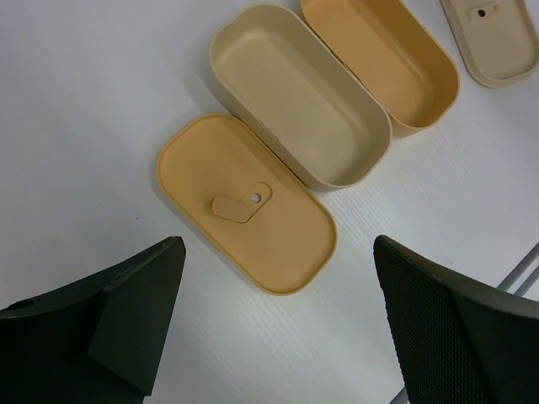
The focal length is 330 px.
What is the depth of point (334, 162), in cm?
34.2
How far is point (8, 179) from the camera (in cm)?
27.6
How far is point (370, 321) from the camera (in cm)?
33.6
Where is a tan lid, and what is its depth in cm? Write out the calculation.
Position in the image: (217, 172)
Edges: (179, 133), (316, 274)
Apparent span = sqrt((316 - 179)^2 + (274 - 133)^2) = 197 px
Physical span: about 18.7 cm
Depth = focal length * physical span / apparent span = 330 * 18.7 / 197 = 31.3 cm
